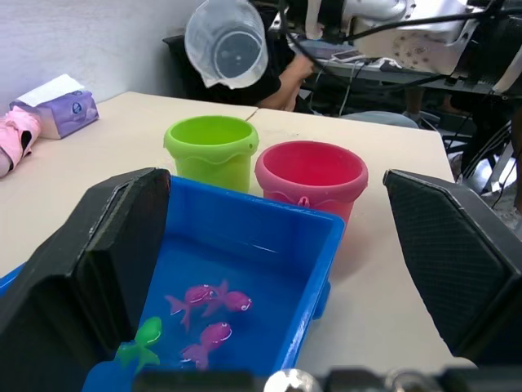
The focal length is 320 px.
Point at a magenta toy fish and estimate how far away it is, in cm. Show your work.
Location: (218, 332)
Edge pixels: (192, 361), (220, 322)
Size in the image = sqrt((220 - 192)**2 + (361 - 322)**2) = 48 px
Real size ~ 3.3 cm
Depth = focal length * real size / size in the image = 320 * 3.3 / 48 = 22.0 cm
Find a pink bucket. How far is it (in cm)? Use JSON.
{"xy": [314, 175], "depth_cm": 36.4}
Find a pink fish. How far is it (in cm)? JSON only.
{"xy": [198, 296], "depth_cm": 26.8}
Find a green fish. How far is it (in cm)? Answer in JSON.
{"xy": [148, 335], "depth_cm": 22.9}
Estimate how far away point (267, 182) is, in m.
0.298
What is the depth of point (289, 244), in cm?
28.1
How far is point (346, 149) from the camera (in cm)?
33.3
